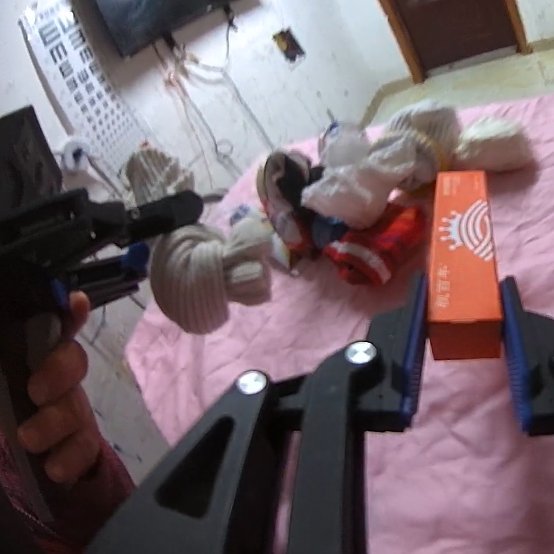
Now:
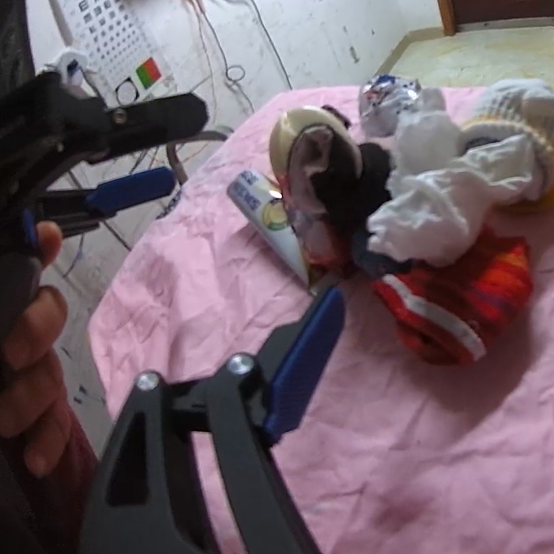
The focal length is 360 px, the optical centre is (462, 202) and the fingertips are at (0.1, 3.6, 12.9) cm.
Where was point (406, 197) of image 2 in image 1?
[325, 180]
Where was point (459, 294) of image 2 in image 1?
[369, 239]
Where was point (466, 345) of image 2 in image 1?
[372, 265]
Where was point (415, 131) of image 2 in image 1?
[335, 148]
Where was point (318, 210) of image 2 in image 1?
[287, 209]
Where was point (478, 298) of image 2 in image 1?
[381, 239]
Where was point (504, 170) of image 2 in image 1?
[395, 161]
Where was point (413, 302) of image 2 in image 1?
[341, 247]
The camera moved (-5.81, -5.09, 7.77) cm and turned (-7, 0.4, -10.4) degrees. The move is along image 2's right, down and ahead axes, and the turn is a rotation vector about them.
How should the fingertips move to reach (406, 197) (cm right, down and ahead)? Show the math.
Match in image 1: (325, 180)
Lens distortion: small
Without the rotation = (325, 180) rotated by (7, -0.4, 10.4) degrees = (330, 110)
Parallax in y = 110 − 197 = -87 px
Pixels from centre = 110 − 202 = -92 px
Depth = (focal length × move down − pixels from centre × move ahead) ÷ parallax = (360 × (-5.09) − (-92) × 7.77) ÷ (-87) = (-1832.4 − (-714.84)) ÷ (-87) = -1117.56 ÷ (-87) = 12.8 cm
Right of the camera = (x − centre x) × depth ÷ focal length = (406 − 462) × 12.8 ÷ 360 = -2.0 cm
Down from the camera = (y − centre y) × depth ÷ focal length = (197 − 202) × 12.8 ÷ 360 = -0.2 cm
Offset = (right, down, depth) − fingertips = (-2.0, -0.2, 12.8) − (0.1, 3.6, 12.9) = (-2.1, -3.8, -0.1) cm
Between the fingers? no
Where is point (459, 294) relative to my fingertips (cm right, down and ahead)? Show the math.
Match in image 1: (369, 239)
Lens distortion: small
Without the rotation = (369, 239) rotated by (7, -0.4, 10.4) degrees = (365, 178)
Parallax in y = 178 − 294 = -116 px
Pixels from centre = 178 − 202 = -24 px
Depth = (focal length × move down − pixels from centre × move ahead) ÷ parallax = (360 × (-5.09) − (-24) × 7.77) ÷ (-116) = (-1832.4 − (-186.48)) ÷ (-116) = -1645.92 ÷ (-116) = 14.2 cm
Right of the camera = (x − centre x) × depth ÷ focal length = (459 − 462) × 14.2 ÷ 360 = -0.1 cm
Down from the camera = (y − centre y) × depth ÷ focal length = (294 − 202) × 14.2 ÷ 360 = 3.6 cm
Offset = (right, down, depth) − fingertips = (-0.1, 3.6, 14.2) − (0.1, 3.6, 12.9) = (-0.2, 0.0, 1.3) cm
Between the fingers? maybe
